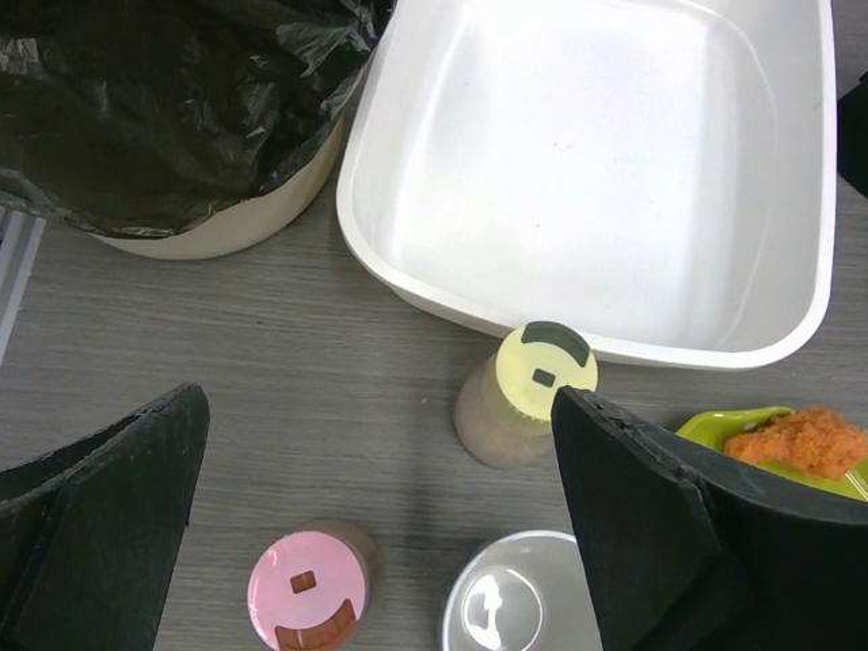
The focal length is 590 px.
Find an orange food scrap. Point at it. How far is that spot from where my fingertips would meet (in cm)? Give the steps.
Where the fingertips would meet: at (387, 399), depth ~ 14.9 cm
Orange food scrap: at (809, 440), depth ~ 31.5 cm
Ahead = object depth - fingertip depth = 31.5 - 14.9 = 16.6 cm
Right of the fingertips ~ 22.5 cm
Down from the fingertips ~ 4.3 cm
Total distance = sqrt(ahead**2 + right**2 + down**2) = sqrt(16.6**2 + 22.5**2 + 4.3**2) = 28.3 cm
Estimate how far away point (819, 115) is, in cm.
35.1
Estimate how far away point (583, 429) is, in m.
0.127
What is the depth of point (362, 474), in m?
0.349
